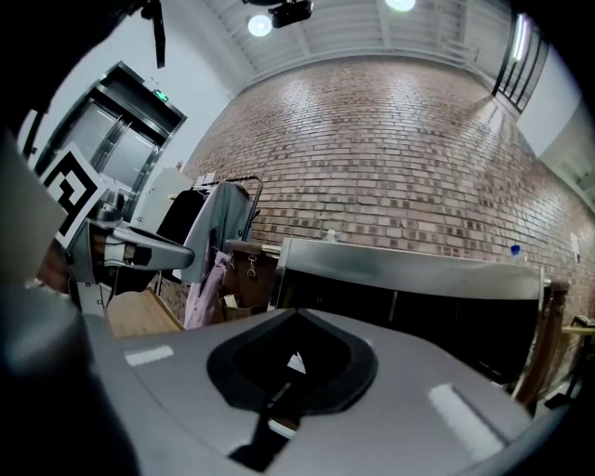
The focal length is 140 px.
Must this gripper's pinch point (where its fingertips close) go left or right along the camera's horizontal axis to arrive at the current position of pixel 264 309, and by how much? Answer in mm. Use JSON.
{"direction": "left", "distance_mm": 91}

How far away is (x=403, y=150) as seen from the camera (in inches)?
30.76

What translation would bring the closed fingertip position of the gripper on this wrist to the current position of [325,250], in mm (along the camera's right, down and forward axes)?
(66, -25, 201)

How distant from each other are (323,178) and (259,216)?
53.9 centimetres

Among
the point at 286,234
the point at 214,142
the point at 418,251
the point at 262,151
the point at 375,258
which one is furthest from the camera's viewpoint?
the point at 214,142

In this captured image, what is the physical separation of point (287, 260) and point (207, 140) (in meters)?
3.167

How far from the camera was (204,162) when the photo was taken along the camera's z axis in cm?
179.4

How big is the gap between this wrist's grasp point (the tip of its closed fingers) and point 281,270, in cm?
24.1

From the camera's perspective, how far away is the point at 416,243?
62.6 centimetres

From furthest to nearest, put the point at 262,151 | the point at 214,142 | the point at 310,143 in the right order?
the point at 214,142 → the point at 262,151 → the point at 310,143

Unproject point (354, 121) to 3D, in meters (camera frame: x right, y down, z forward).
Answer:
(0.499, -1.052, 0.999)

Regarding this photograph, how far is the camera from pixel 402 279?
22.7 cm

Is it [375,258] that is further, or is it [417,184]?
[417,184]

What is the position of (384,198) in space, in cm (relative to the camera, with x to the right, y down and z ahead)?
(51.1, -23.8, 75.1)

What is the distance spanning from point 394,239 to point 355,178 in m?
0.464

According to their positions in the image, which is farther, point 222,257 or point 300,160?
point 300,160

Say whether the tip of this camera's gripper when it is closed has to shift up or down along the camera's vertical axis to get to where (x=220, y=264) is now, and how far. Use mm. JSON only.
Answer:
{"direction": "down", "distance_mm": 76}

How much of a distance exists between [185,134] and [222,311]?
375.5 cm

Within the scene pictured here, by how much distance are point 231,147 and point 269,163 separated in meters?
0.902

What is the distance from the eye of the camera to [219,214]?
646 millimetres

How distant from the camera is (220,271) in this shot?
619mm

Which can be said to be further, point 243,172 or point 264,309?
point 243,172

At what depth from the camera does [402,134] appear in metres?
0.812

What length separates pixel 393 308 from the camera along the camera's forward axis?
53.6 cm

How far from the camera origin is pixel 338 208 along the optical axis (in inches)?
32.85

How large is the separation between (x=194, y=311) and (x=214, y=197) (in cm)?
54.6

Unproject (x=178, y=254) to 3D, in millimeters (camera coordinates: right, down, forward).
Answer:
(-156, 21, 148)
